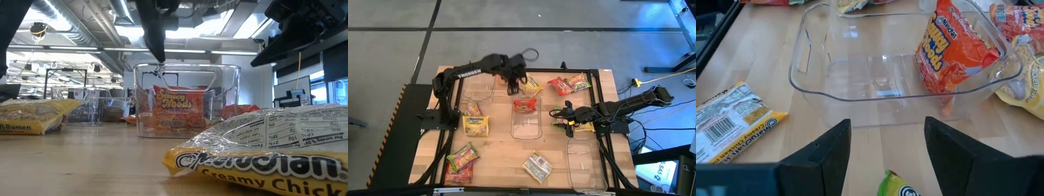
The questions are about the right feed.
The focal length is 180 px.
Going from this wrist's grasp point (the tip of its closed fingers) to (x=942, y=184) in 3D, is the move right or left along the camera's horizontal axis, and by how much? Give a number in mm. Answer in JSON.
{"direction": "right", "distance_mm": 26}

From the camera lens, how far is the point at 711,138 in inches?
8.39

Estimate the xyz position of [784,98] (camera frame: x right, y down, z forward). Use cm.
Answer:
(-14.2, 0.2, 29.1)

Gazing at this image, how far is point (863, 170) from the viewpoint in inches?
8.39

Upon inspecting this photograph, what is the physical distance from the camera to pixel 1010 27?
1.116 feet

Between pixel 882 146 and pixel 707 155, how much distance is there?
0.687ft

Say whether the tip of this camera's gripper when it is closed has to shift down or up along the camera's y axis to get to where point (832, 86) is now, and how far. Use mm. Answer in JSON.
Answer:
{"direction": "up", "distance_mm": 37}

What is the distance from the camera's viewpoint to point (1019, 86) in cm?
25.8

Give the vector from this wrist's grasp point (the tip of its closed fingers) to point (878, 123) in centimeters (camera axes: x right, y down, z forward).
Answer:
(0.2, 1.8, 14.3)

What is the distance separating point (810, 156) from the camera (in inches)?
2.43

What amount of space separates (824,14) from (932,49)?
11.56 inches

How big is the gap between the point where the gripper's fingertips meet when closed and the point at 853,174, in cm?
12.9

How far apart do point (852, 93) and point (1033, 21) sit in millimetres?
375

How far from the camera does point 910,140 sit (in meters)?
0.239

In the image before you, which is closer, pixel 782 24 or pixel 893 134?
pixel 893 134

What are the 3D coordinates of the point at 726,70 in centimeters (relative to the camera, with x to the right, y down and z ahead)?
(-27.2, -5.0, 33.0)

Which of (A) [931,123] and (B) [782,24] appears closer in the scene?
(A) [931,123]

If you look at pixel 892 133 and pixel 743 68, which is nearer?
pixel 892 133

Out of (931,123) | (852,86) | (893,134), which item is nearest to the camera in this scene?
(931,123)

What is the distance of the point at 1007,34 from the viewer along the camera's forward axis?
337 mm

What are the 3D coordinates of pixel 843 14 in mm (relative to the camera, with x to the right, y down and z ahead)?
(-64, -201, 428)

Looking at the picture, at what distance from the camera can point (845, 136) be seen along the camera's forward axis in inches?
3.46

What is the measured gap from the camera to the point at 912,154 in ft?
0.743

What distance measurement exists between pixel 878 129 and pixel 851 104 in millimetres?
71

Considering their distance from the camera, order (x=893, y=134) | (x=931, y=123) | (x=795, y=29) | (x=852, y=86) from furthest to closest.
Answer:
1. (x=795, y=29)
2. (x=852, y=86)
3. (x=893, y=134)
4. (x=931, y=123)

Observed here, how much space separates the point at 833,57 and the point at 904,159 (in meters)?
0.233

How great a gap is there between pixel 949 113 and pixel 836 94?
177 mm
